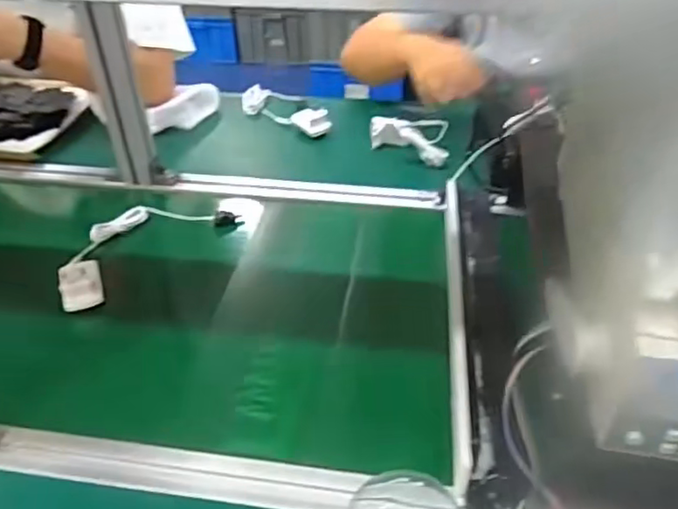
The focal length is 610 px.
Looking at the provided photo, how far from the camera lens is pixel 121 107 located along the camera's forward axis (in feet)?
2.627

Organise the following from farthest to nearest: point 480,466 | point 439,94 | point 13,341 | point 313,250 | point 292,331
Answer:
point 439,94 > point 313,250 > point 292,331 > point 13,341 > point 480,466

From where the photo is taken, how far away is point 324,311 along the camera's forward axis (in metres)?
0.726

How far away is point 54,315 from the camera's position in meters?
0.655

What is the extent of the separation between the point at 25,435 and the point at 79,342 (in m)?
0.136

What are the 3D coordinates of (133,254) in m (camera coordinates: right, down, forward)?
(-0.273, 0.000, 0.812)

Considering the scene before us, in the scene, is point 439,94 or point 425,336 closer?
point 425,336

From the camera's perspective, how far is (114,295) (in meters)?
0.797

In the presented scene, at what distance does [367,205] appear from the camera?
838 mm

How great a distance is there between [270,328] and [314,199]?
0.214m

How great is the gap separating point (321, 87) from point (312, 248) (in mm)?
1951

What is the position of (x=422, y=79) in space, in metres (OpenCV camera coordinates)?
(0.121, -0.253, 0.891)

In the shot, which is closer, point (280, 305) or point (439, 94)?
point (280, 305)

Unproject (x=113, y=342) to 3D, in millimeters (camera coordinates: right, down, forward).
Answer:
(-251, 98, 678)

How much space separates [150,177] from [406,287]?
17.12 inches

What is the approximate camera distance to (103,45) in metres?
0.751

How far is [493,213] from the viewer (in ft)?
2.549

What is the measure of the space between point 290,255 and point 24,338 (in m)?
0.321

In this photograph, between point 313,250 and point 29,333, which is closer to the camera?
point 29,333

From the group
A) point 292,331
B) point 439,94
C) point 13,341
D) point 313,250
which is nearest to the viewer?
point 13,341

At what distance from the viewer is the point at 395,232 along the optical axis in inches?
30.75

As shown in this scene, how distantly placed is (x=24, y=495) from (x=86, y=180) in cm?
52.8

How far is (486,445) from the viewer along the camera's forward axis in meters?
0.499
